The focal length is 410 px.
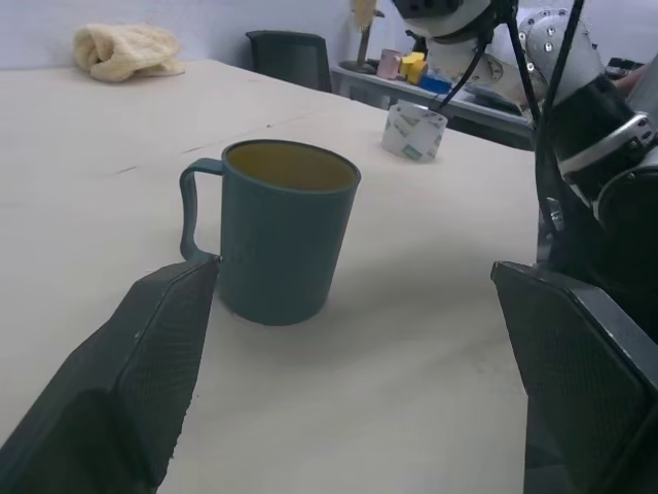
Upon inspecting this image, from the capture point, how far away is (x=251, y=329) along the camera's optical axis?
0.788 ft

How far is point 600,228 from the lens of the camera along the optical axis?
0.298m

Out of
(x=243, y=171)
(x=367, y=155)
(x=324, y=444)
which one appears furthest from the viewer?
(x=367, y=155)

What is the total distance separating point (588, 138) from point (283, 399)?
26.8 centimetres

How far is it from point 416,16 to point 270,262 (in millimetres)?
192

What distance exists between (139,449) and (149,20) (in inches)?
33.48

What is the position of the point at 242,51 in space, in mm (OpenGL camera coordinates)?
(-212, 484, -990)

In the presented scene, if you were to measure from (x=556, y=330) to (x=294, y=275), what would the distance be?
0.175m

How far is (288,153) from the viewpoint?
261mm

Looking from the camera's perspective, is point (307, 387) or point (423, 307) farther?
point (423, 307)

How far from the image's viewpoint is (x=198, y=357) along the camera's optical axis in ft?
0.285

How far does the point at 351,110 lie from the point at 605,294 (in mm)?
780

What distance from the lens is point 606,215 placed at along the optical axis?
0.937 feet

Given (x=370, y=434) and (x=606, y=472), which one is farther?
(x=370, y=434)

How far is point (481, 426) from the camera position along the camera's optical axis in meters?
0.210

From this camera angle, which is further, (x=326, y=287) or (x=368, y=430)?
(x=326, y=287)

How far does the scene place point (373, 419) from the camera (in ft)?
0.664

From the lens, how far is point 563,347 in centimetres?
7.2

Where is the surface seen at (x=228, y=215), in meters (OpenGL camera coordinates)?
(-0.057, 0.019, -0.231)

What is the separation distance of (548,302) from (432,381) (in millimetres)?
168

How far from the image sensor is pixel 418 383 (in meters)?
0.229

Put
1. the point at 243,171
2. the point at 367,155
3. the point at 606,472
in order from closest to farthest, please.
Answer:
the point at 606,472 < the point at 243,171 < the point at 367,155

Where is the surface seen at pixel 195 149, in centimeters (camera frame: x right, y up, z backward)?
(-16.0, 12.0, -48.8)
